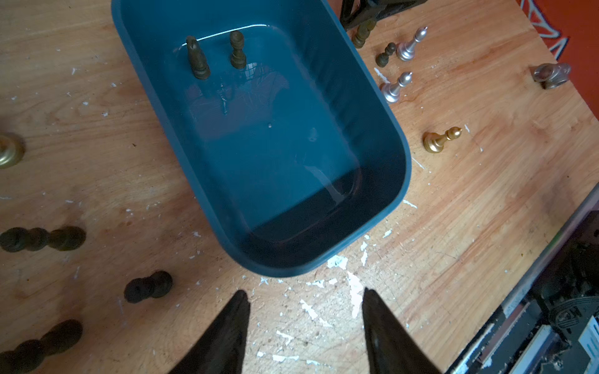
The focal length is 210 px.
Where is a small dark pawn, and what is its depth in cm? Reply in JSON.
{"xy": [152, 286], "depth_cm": 14.2}
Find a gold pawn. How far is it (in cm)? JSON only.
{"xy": [435, 141], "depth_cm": 25.4}
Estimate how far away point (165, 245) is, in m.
0.18
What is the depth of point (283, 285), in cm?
19.1
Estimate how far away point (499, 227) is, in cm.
26.6
